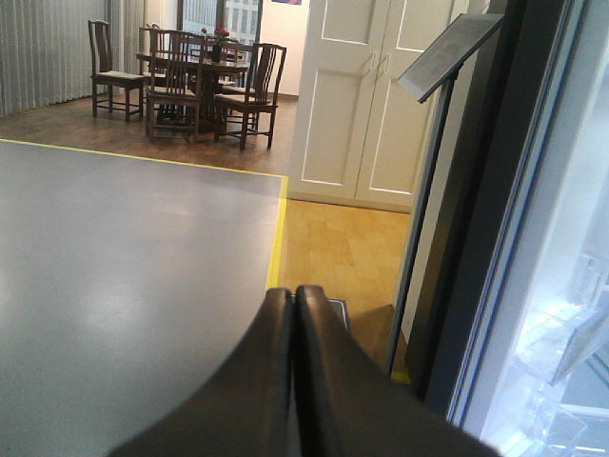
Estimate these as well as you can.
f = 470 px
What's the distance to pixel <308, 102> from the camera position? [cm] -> 320.1
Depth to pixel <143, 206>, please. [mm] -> 2871
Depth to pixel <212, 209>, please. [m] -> 2.943
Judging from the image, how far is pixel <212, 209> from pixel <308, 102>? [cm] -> 98.3
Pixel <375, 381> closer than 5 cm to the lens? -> no
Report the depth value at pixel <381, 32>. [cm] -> 303.4
